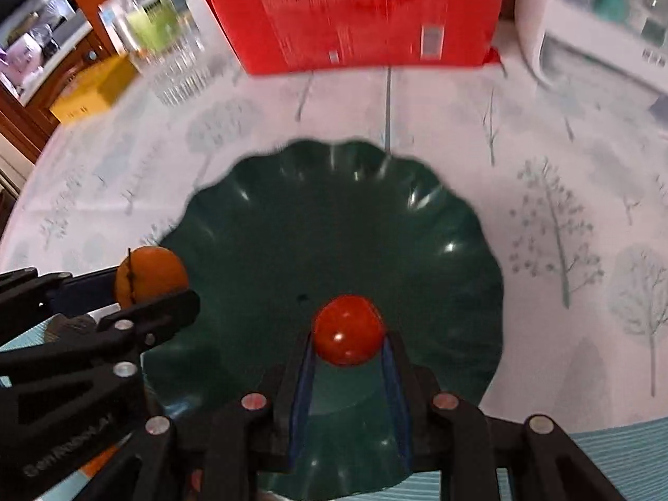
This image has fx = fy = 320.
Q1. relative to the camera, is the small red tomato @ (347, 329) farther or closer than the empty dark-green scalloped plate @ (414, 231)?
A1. closer

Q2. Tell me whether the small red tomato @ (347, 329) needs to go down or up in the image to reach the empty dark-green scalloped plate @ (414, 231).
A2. up

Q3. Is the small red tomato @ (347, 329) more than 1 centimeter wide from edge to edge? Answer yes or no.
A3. yes

